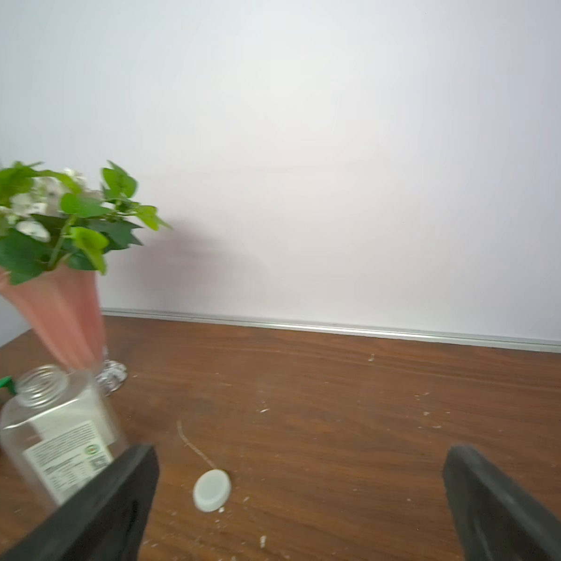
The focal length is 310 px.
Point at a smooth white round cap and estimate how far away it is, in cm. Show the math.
Pixel: (212, 487)
Edges: (199, 478), (224, 503)
Size in the image = sqrt((224 - 199)**2 + (503 - 478)**2) = 35 px
Actual size ~ 4.2 cm
Distance from the camera = focal length * actual size / size in the image = 310 * 4.2 / 35 = 37.2 cm
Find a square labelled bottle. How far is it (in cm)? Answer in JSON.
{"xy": [60, 435], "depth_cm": 32.7}
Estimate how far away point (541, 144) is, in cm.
40.3
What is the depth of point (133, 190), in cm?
46.5
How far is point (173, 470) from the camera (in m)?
0.404
